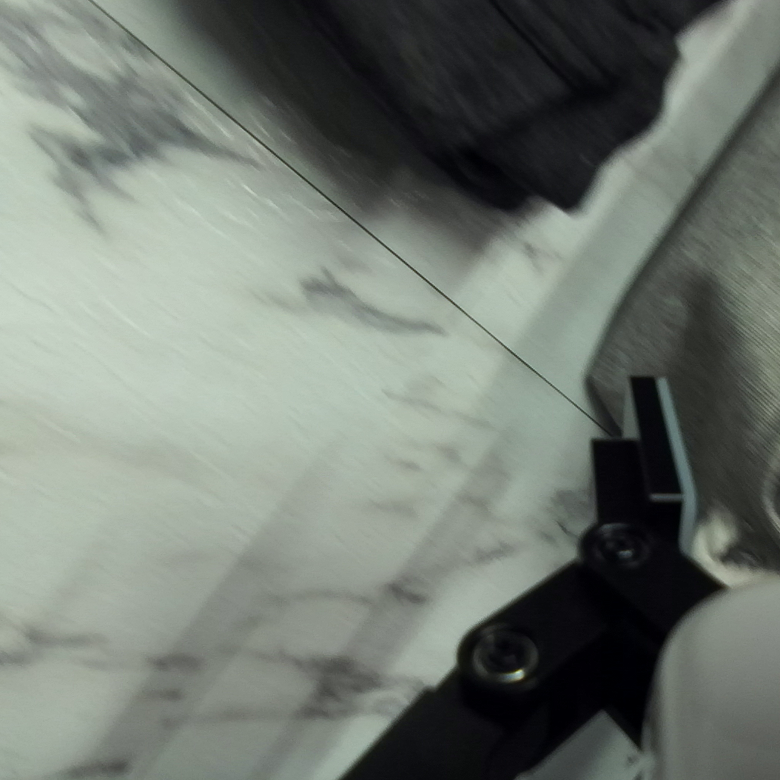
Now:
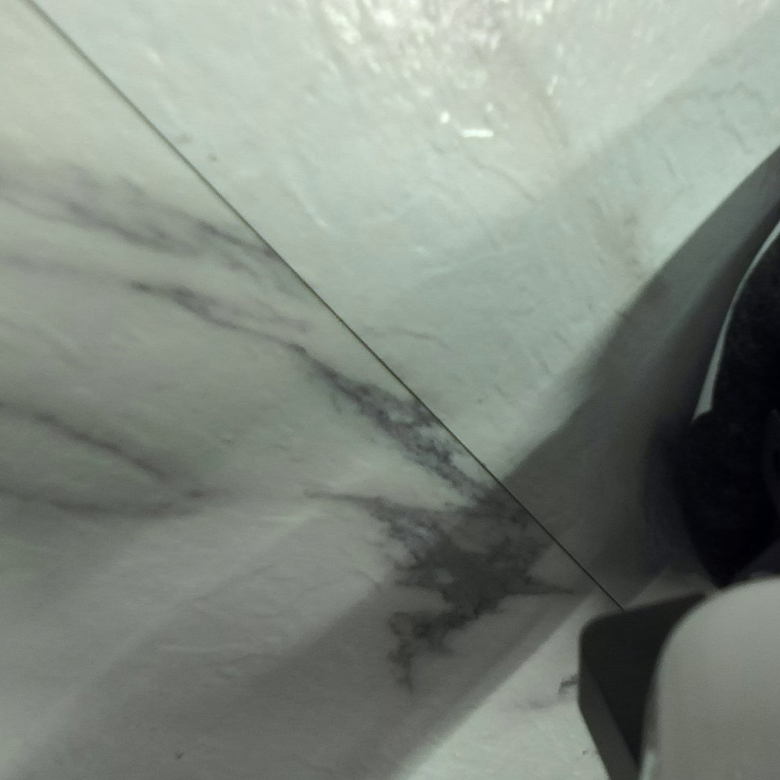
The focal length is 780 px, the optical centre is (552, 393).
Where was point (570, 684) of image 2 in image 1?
[319, 295]
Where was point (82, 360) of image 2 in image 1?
out of view
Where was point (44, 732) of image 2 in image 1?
out of view
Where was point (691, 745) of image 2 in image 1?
on the gripper
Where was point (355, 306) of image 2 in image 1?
out of view
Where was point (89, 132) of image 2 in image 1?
out of view
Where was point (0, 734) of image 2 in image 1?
out of view
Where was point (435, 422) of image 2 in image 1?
out of view
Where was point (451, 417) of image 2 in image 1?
out of view
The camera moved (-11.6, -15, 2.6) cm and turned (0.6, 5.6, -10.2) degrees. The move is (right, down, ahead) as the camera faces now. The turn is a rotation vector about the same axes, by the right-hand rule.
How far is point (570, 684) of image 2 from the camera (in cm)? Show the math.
Match in image 1: (319, 295)
Lens distortion: small
Without the rotation = (319, 295) rotated by (-0.6, -5.6, 10.2) degrees = (255, 252)
Disparity in y = 252 - 684 = -432 px
Pixels from centre = 252 - 393 = -141 px
Depth = (focal length × move down - pixels from centre × move ahead) / disparity = (780 × (-15) - (-141) × 2.6) / (-432) = (-11700 - (-366.6)) / (-432) = -11333.4 / (-432) = 26.2 cm
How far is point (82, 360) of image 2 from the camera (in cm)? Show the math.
Match in image 1: out of view, so can't triangulate
Depth ≈ 10.7 cm
